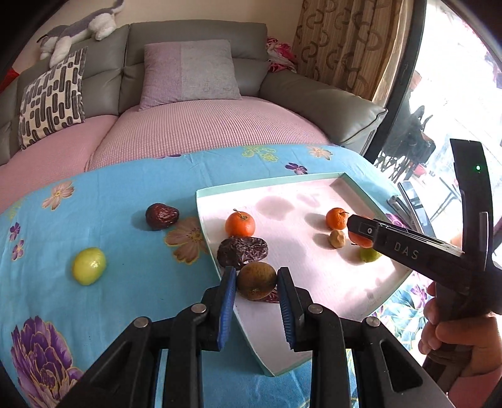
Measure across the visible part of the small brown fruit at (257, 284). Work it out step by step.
Physical span: about 2.6 cm
Edges: (257, 261), (257, 301)
Span in pixels = 301 - 261 = 40 px
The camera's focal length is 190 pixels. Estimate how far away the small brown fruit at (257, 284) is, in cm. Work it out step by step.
Distance from the camera = focal length * physical span / span in pixels = 190 * 2.6 / 40 = 12.3 cm
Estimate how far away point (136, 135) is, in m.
0.393
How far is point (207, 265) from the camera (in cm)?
21.1
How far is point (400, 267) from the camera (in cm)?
25.0
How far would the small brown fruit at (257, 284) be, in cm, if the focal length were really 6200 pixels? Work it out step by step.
Distance from the camera = focal length * physical span / span in pixels = 6200 * 2.6 / 40 = 403.0 cm
